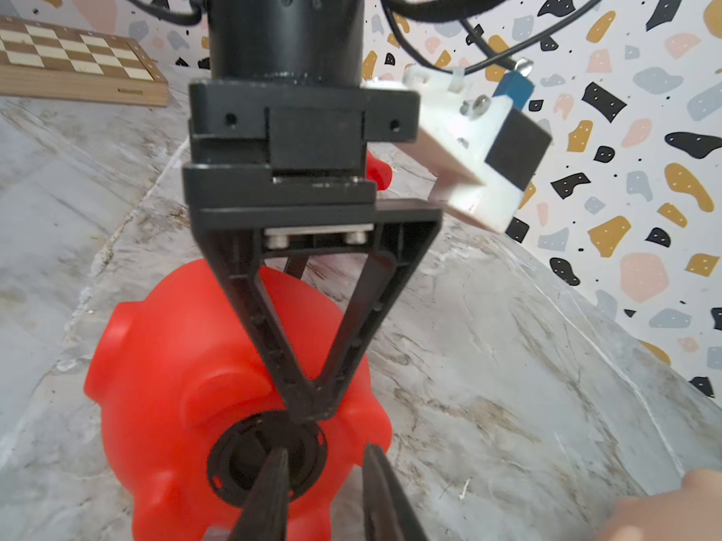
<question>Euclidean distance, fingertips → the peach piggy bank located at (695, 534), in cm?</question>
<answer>20.1 cm</answer>
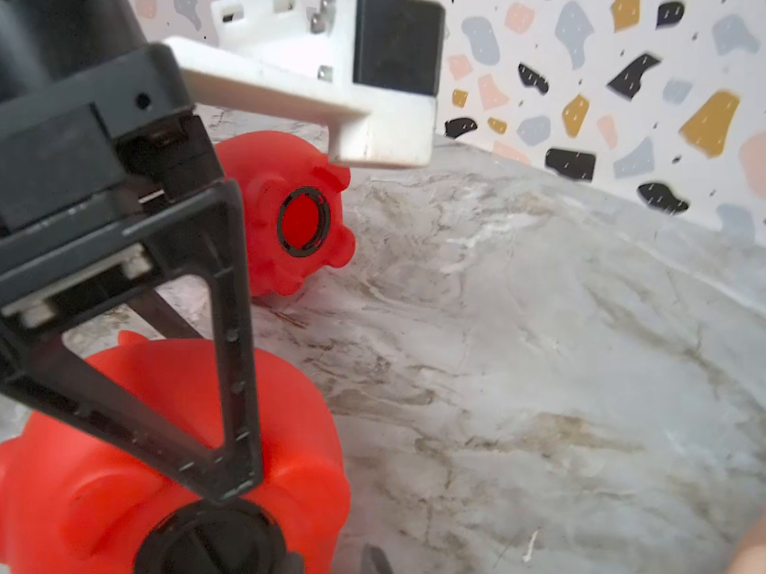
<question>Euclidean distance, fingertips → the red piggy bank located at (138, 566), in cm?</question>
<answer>6.2 cm</answer>
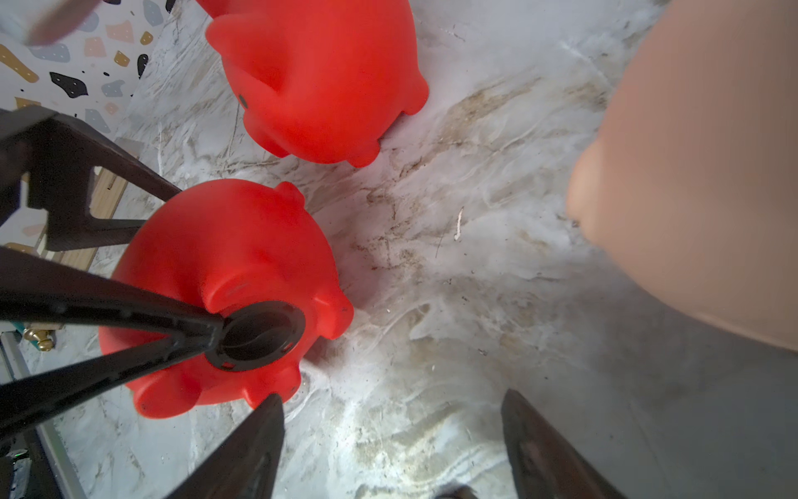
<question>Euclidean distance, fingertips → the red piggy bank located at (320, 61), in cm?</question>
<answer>14.2 cm</answer>
